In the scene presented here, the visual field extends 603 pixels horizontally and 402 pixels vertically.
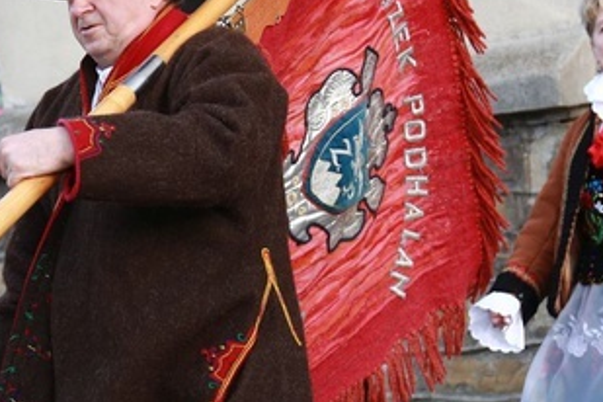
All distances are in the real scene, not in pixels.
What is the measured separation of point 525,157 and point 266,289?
94.0 inches

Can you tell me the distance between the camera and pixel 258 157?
3.93 metres

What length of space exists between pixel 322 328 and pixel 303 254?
22 cm

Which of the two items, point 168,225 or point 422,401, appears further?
point 422,401

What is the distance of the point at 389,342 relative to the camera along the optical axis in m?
5.46

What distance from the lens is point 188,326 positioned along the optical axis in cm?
398

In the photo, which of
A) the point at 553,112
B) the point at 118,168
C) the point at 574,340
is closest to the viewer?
the point at 118,168

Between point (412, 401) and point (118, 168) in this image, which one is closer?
point (118, 168)

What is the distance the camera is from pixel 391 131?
216 inches

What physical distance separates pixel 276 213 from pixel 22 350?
59 centimetres

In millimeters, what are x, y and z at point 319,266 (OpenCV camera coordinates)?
(45, 166, 5266)

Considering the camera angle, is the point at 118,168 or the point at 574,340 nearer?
the point at 118,168

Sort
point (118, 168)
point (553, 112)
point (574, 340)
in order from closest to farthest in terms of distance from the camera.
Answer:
point (118, 168) → point (574, 340) → point (553, 112)

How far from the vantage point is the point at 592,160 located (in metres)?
5.19

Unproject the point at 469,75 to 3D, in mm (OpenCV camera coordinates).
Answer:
(455, -341, 5610)

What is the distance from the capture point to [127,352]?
397 cm

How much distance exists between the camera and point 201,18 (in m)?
4.18

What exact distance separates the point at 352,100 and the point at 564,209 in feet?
2.02

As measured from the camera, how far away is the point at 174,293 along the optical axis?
3984mm

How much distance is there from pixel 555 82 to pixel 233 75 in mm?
2321

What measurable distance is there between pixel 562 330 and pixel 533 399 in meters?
0.19

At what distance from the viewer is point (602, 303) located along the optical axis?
5.15 m

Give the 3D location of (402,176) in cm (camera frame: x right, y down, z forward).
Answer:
(27, -6, 550)
